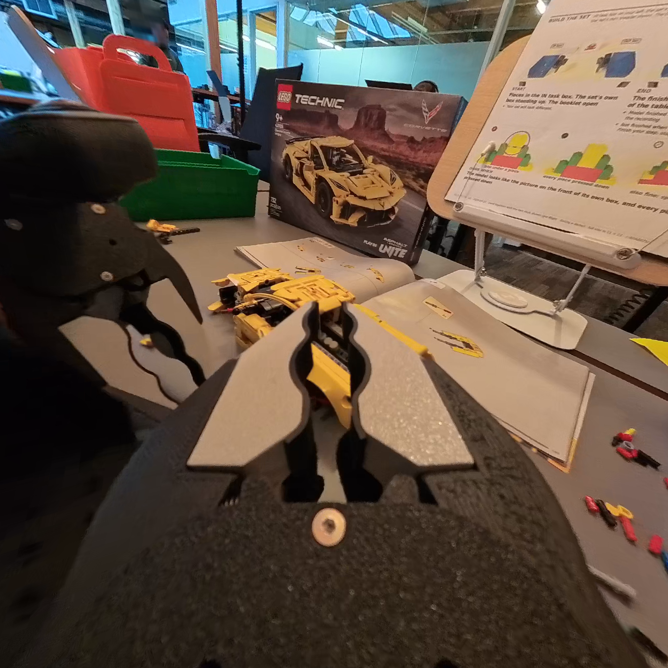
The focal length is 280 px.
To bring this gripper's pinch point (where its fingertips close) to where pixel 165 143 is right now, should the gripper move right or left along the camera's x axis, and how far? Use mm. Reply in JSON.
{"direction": "left", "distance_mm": 566}

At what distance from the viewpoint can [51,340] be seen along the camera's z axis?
148 mm

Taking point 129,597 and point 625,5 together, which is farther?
point 625,5

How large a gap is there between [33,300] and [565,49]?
58.3cm

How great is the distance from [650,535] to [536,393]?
0.129m

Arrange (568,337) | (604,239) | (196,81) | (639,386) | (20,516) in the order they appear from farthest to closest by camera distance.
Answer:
(196,81) > (568,337) > (639,386) > (604,239) > (20,516)

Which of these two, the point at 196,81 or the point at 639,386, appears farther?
the point at 196,81

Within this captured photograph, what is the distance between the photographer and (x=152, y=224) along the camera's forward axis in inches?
20.18

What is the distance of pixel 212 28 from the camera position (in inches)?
158.63

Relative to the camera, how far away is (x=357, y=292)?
387mm

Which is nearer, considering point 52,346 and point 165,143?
point 52,346

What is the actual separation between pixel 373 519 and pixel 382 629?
14 mm

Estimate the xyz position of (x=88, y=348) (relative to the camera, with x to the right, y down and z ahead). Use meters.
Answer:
(-0.140, 0.008, 0.160)

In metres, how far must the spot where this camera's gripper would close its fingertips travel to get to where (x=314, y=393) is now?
0.115

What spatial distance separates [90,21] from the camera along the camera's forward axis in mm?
4692

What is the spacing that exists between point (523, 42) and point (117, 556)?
605mm

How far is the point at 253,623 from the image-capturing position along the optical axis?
0.040m

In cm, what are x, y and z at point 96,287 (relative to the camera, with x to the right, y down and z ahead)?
(-13.9, -2.7, 16.5)

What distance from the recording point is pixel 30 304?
0.474 feet

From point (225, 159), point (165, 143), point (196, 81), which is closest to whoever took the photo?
point (225, 159)

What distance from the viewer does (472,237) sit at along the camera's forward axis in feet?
7.241

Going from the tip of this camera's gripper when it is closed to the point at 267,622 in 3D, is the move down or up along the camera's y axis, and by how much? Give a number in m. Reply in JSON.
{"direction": "down", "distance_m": 0.056}

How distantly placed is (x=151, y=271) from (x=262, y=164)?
136.6cm

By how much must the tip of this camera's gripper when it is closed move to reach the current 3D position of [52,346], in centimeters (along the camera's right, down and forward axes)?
(-14.8, 2.2, -0.4)

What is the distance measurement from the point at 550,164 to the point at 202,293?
46.9 cm

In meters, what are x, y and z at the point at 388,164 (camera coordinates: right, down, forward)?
(0.097, -0.300, 0.496)

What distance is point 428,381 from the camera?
0.086 meters
